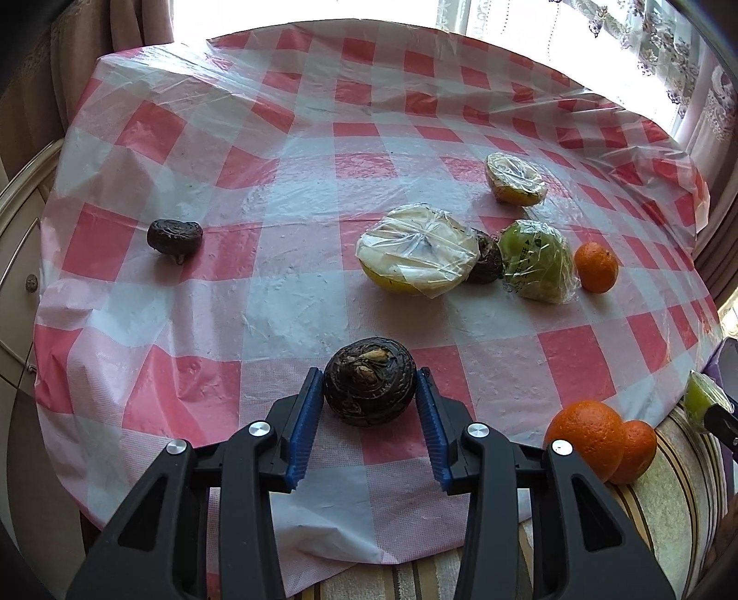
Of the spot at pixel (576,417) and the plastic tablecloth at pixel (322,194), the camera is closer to the spot at pixel (576,417).
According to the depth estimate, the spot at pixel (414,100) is 15 inches from the camera.
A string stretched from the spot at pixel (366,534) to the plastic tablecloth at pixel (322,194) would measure 9 inches.
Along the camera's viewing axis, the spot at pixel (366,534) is 4 inches out.
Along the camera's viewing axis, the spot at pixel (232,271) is 7 inches out.
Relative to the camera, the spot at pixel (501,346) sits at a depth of 6 inches.
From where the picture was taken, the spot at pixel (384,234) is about 6 inches away.
